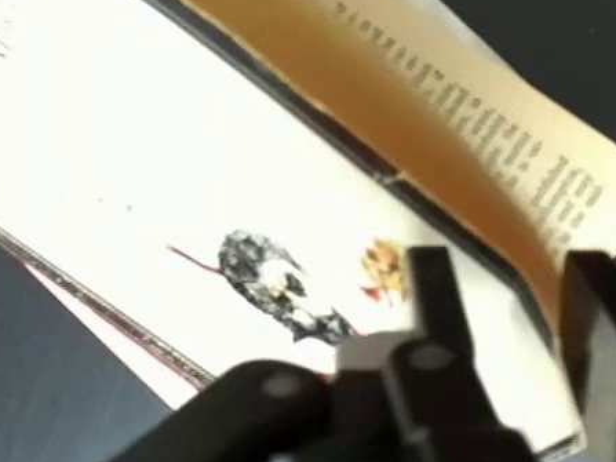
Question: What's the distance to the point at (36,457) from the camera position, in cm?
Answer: Close to 29 cm.

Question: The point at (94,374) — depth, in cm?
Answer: I'd estimate 29 cm.

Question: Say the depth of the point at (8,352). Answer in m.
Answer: Looks like 0.29 m.

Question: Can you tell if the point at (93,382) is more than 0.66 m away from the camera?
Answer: no

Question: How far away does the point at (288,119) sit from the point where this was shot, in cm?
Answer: 16 cm from the camera.

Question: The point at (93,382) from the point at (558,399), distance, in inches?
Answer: Looks like 6 in.

